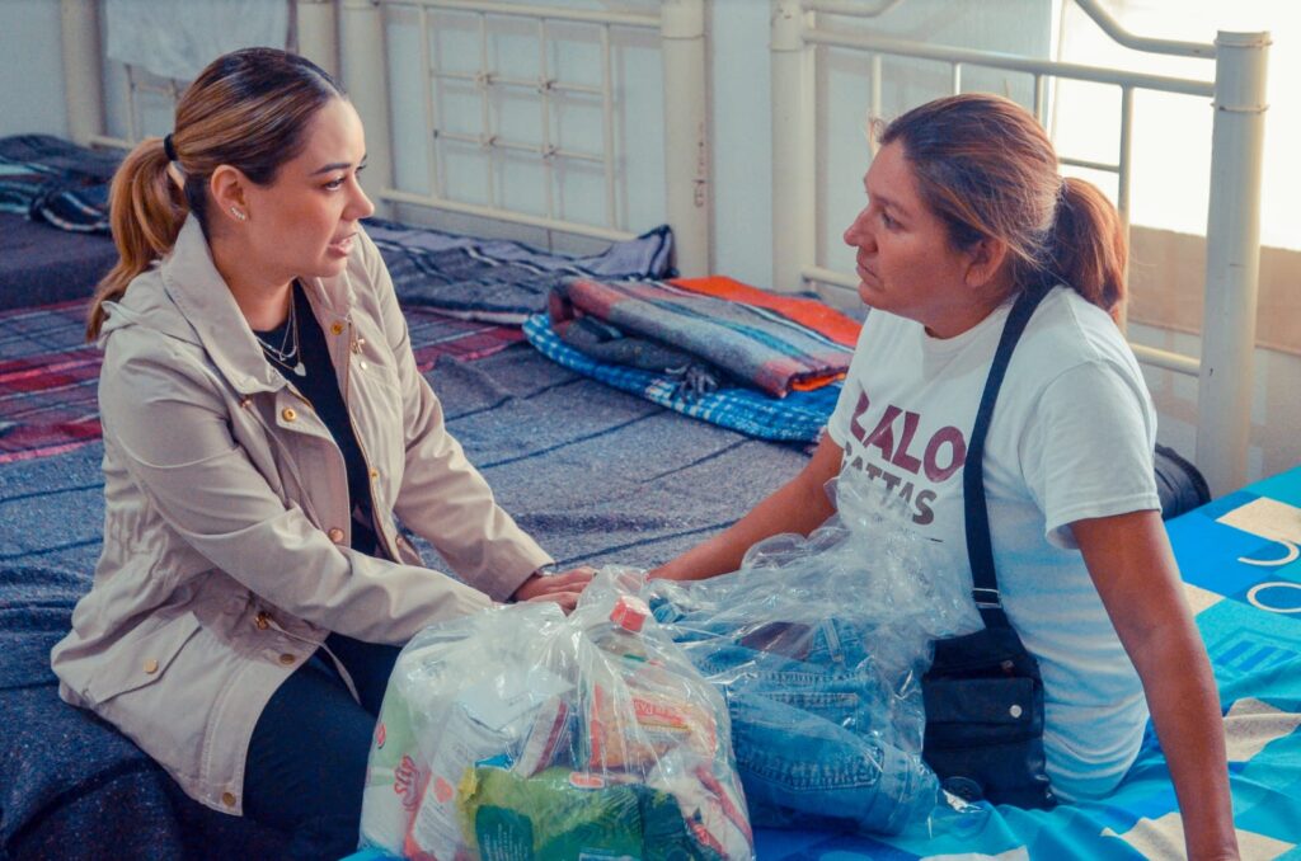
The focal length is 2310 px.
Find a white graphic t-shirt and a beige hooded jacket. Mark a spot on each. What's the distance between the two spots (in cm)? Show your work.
White graphic t-shirt: pixel (1027, 490), depth ~ 268.4 cm
Beige hooded jacket: pixel (261, 516), depth ~ 293.4 cm
Difference across the image ~ 93.3 cm
Depth difference = 293.4 - 268.4 = 25.0 cm
Total distance = sqrt(difference across the image**2 + depth difference**2) = sqrt(93.3**2 + 25.0**2) = 96.6 cm
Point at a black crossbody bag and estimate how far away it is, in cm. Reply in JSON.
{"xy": [991, 655], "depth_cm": 268.2}
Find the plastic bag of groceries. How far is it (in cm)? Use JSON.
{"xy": [827, 666], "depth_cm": 267.5}
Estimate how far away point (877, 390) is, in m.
2.88
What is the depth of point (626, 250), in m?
4.97
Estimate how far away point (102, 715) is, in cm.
299.6
